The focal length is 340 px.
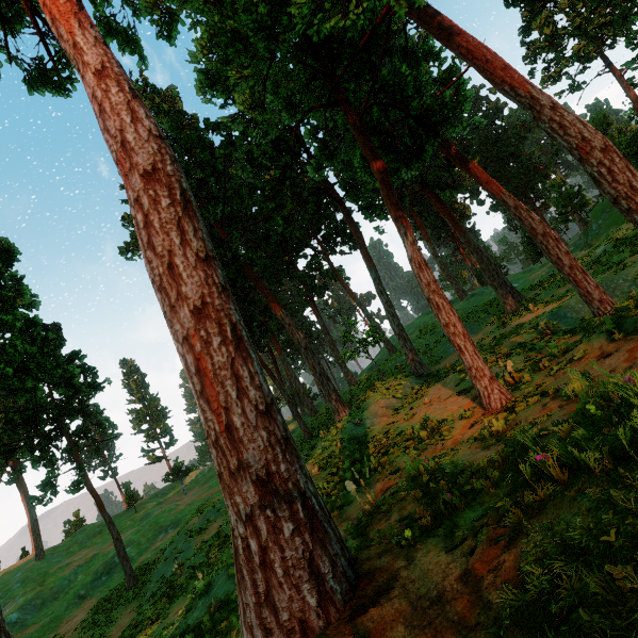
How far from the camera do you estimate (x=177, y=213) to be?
5.36 metres

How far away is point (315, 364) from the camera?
28457mm

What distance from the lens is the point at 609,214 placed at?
107 ft

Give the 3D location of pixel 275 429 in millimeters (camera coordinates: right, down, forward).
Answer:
(-586, 1478, 4512)

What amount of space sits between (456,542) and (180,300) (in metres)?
4.67

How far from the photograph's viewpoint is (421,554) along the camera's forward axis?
13.2 feet

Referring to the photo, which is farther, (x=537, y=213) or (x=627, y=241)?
(x=537, y=213)

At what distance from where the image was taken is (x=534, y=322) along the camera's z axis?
17577 mm

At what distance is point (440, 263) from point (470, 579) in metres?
47.4

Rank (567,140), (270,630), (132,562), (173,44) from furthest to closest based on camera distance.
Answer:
(132,562), (173,44), (567,140), (270,630)

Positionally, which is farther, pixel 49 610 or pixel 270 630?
pixel 49 610

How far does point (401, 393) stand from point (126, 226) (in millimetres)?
28573

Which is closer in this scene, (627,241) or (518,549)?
(518,549)

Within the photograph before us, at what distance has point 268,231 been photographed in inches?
1499

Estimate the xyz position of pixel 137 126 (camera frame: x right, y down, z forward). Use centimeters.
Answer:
(-306, -324, 573)

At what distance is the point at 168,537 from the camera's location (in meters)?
33.4

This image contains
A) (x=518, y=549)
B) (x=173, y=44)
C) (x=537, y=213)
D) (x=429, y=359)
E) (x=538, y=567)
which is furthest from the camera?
(x=537, y=213)

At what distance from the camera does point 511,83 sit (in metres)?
7.83

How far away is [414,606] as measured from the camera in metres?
3.25

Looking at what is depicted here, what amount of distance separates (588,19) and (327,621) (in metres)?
49.6

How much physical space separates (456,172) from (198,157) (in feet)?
162

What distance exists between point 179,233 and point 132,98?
114 inches

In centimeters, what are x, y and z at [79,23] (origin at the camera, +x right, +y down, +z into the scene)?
(-447, -549, 633)
